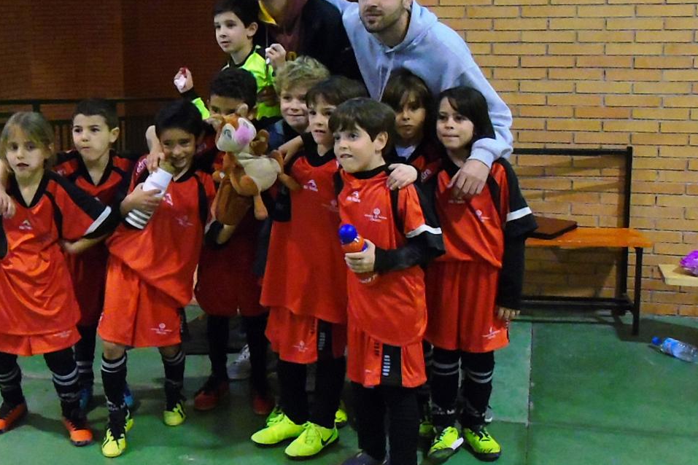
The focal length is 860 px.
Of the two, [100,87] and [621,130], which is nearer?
[621,130]

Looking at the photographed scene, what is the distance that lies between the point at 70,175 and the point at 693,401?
11.1 feet

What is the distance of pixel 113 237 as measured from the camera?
12.8 feet

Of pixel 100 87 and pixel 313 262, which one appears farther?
pixel 100 87

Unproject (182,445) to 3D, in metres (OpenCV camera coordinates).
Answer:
(-0.77, 0.99, 3.97)

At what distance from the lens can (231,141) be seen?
10.8ft

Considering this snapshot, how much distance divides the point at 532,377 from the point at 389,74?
2.12 meters

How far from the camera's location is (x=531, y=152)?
5879mm

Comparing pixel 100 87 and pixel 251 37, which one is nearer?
pixel 251 37

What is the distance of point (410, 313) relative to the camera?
11.1ft

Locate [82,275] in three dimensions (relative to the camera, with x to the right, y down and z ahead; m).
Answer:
(-1.29, 0.21, 4.11)

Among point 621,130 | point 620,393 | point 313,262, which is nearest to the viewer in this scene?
point 313,262

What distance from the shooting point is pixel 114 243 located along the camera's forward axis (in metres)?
3.88

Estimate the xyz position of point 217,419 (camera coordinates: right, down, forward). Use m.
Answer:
(-0.65, 0.93, 4.26)

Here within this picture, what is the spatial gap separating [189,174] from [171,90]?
14.4 meters

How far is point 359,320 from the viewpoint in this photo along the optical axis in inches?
134

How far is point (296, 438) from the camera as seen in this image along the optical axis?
3950 millimetres

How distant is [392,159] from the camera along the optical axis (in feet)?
11.5

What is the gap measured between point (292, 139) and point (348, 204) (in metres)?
0.59

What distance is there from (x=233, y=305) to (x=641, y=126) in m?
3.19

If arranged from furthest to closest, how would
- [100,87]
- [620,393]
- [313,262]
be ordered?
1. [100,87]
2. [620,393]
3. [313,262]

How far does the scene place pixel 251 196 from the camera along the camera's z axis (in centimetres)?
361

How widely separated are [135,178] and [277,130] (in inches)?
28.7
